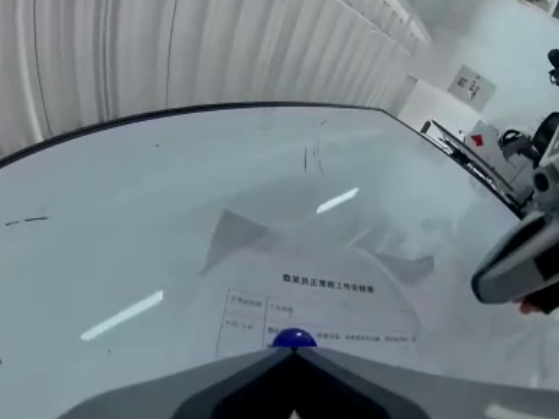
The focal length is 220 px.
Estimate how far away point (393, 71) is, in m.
2.628
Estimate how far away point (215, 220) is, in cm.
17.5
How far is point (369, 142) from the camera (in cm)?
39.4
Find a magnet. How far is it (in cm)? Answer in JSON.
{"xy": [291, 340], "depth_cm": 12.4}
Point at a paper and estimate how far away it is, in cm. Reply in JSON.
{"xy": [324, 296], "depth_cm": 15.5}
